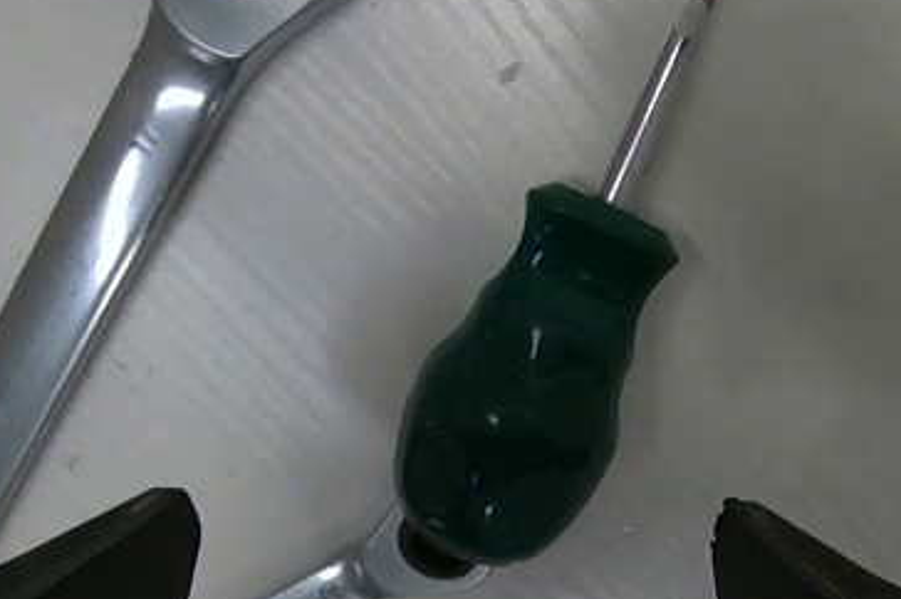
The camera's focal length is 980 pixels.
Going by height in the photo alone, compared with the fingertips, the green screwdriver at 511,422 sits higher.
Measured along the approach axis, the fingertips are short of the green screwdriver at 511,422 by 1.0 cm.
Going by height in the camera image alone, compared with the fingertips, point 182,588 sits lower.
